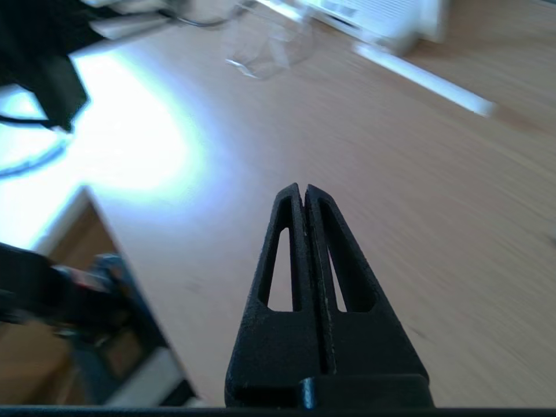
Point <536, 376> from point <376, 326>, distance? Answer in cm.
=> 30.9 centimetres.
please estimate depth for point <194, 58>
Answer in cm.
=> 59.9 centimetres.
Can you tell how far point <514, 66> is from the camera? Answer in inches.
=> 14.4 inches.
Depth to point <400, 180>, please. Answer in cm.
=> 39.0 centimetres.
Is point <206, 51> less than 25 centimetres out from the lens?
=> No.
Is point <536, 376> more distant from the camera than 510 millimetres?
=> No.
